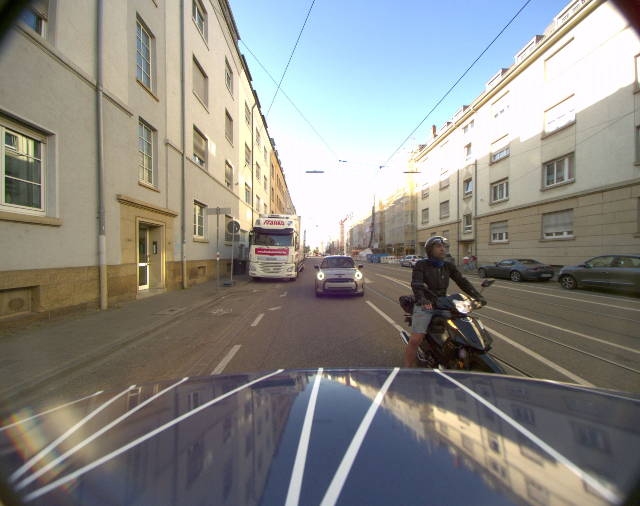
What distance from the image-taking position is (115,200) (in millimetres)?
5956

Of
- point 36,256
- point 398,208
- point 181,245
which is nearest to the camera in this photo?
point 36,256

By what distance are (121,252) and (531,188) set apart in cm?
2196

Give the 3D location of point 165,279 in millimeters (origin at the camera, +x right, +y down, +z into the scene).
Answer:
(-5594, 868, 8092)

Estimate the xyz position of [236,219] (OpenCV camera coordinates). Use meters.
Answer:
(-5.92, -2.52, 15.64)

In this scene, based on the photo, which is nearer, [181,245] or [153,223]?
[153,223]

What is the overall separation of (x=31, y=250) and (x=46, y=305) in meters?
1.08

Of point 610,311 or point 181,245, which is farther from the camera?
point 181,245

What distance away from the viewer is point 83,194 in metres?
5.19

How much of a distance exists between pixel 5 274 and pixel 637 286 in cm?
1654

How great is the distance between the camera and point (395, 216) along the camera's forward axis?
34.3 metres

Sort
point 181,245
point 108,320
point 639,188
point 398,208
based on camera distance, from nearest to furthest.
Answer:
point 108,320 → point 181,245 → point 639,188 → point 398,208

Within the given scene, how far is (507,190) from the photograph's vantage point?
1722cm

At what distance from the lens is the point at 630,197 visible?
10.4m

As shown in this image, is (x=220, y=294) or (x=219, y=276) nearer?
(x=220, y=294)

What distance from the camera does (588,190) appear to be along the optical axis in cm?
1200

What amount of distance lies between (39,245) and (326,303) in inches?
264

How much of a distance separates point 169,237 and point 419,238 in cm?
2940

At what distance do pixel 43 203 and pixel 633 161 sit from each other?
21.0 meters

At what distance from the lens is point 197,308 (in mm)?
6509

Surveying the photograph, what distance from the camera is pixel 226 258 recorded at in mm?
13869

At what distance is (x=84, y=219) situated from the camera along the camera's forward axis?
522cm

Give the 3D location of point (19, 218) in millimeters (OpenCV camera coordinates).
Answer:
(-5626, -700, 4193)
